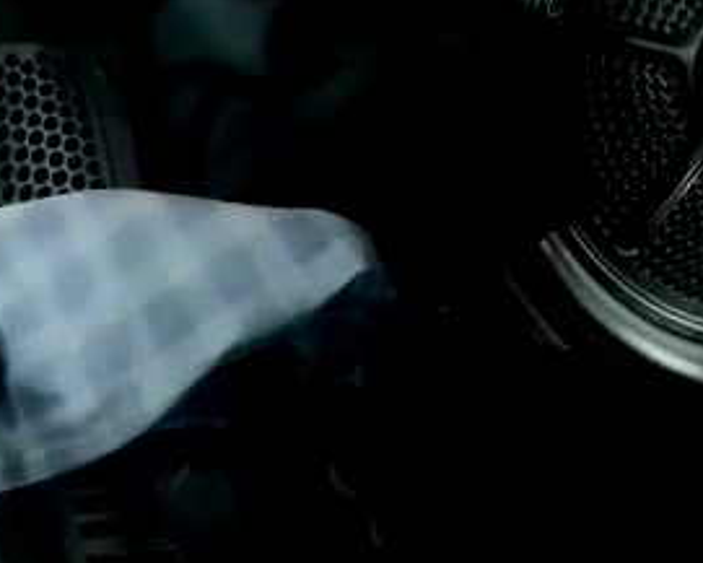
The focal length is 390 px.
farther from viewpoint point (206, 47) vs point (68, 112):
point (206, 47)
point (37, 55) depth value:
0.092 m
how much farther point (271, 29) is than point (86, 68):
0.027 m
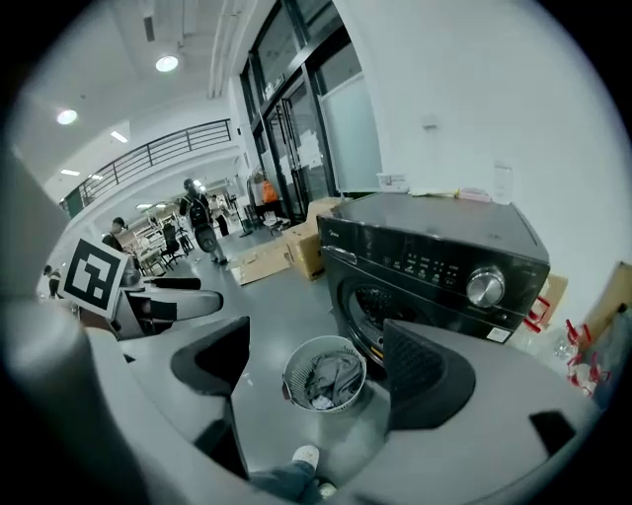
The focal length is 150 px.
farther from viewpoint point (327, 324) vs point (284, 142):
point (284, 142)
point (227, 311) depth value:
1.337 m
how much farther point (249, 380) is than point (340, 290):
0.139 m
